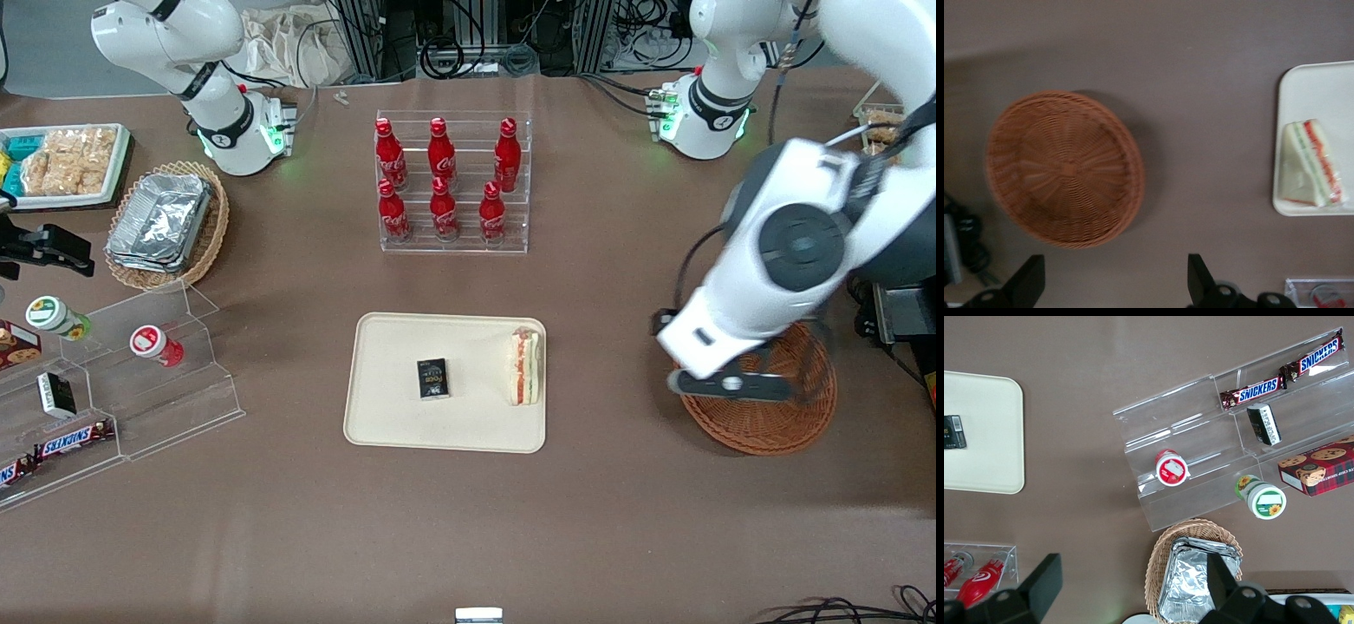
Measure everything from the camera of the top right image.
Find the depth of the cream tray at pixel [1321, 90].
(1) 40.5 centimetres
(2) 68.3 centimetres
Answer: 1
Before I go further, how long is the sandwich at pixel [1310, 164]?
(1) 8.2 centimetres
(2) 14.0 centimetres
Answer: 2
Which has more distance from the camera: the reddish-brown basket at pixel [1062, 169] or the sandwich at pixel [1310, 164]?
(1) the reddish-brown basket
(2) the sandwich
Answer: 1
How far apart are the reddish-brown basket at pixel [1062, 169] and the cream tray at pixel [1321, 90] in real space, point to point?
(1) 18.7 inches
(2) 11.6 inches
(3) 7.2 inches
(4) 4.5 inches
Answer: 1
